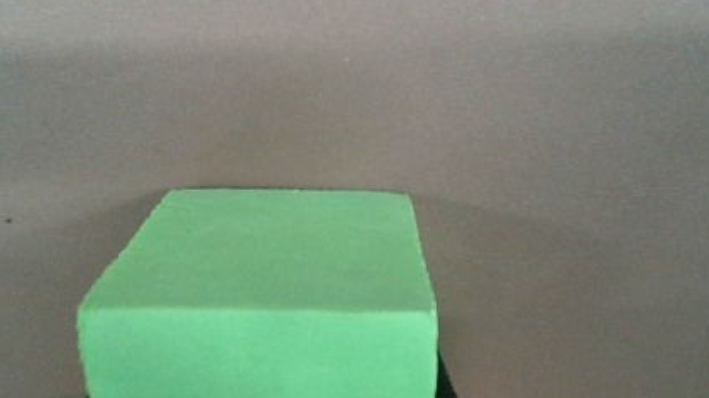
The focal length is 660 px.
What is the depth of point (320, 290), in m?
0.11
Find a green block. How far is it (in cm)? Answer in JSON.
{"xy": [259, 332], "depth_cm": 10.5}
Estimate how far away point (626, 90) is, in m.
0.15
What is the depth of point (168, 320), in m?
0.10
